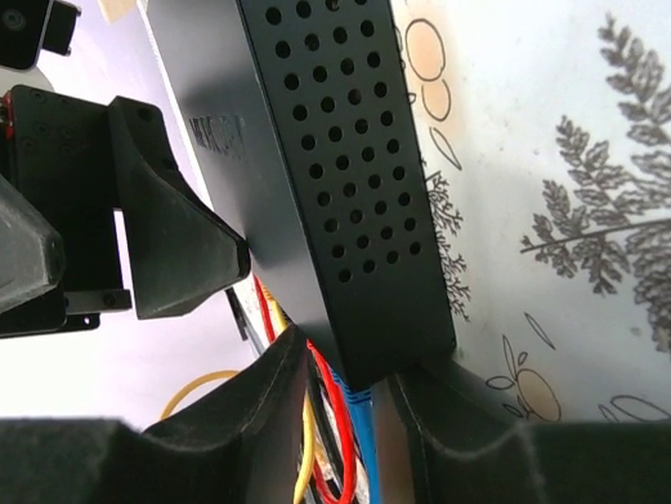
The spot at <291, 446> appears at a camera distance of 111 mm.
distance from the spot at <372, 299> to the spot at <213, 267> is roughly 91 mm
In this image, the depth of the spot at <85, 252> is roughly 222 mm.
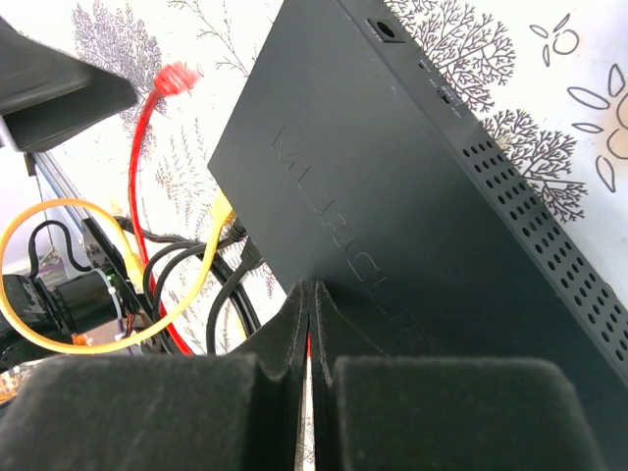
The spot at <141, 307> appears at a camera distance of 394 mm.
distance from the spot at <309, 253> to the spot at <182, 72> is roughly 141 mm
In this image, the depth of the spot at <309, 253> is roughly 148 mm.
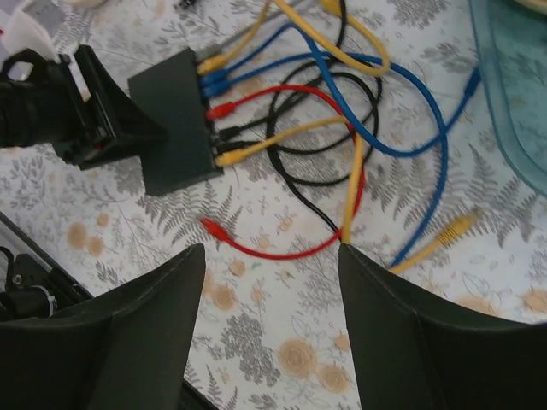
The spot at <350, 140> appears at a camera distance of 346 mm.
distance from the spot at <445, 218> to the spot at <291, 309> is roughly 179 mm
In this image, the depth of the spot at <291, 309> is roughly 359 mm.
